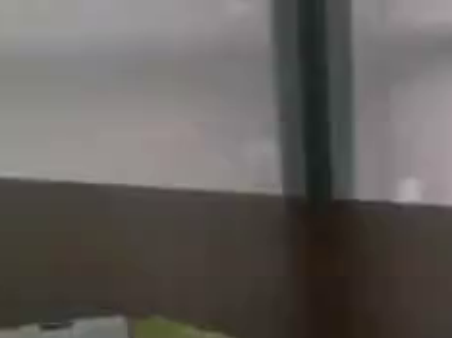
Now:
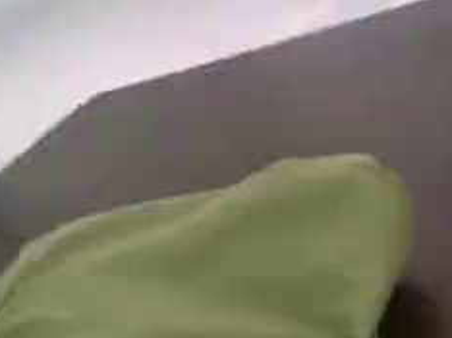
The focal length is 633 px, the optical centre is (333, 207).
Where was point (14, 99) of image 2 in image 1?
out of view
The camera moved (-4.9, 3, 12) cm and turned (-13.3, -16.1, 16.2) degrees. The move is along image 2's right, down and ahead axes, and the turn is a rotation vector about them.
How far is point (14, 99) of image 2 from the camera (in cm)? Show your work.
Same point in image 1: out of view, so can't triangulate
Estimated depth ≈ 102.5 cm
